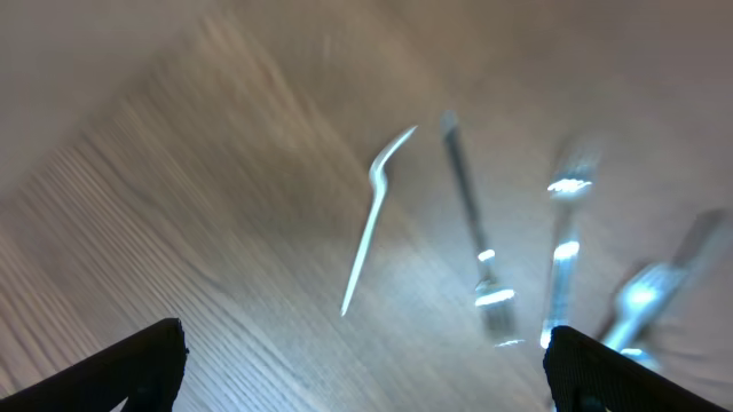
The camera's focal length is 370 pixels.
Q: How far across, left or right, is the metal fork located at (x=495, y=295) from the jaws, in inches? Roughly is fine.
A: right 4 inches
Q: Measured only along the gripper's pointing direction, how far away from the fingertips is the metal fork located at (x=495, y=295), in inches? Roughly is fine.
A: about 7 inches
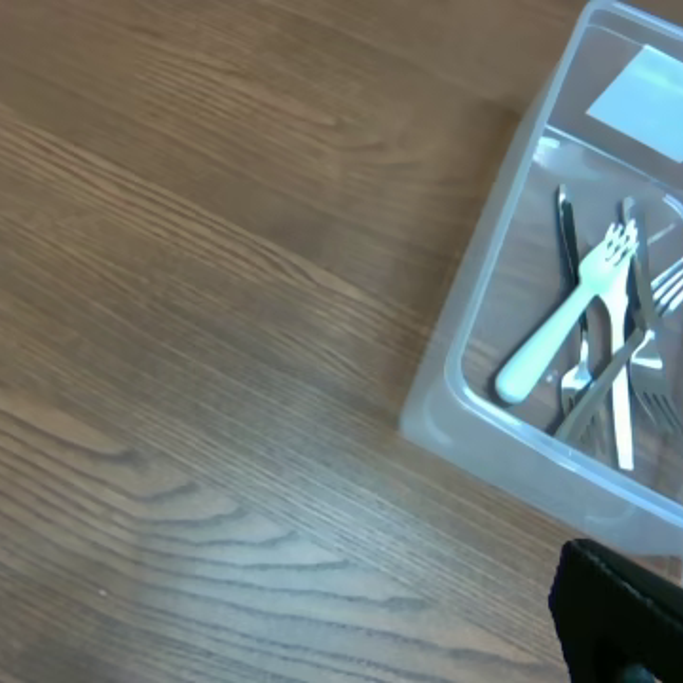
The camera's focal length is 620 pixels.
Q: How far across, left or right, is the fork located at (x=608, y=258) from the jaws, in inches? Roughly is fine.
A: right 9 inches
Q: Measured only along the gripper's pointing direction, how far away from the fingertips is the fork located at (x=608, y=258), in inches? Roughly is fine.
A: about 13 inches
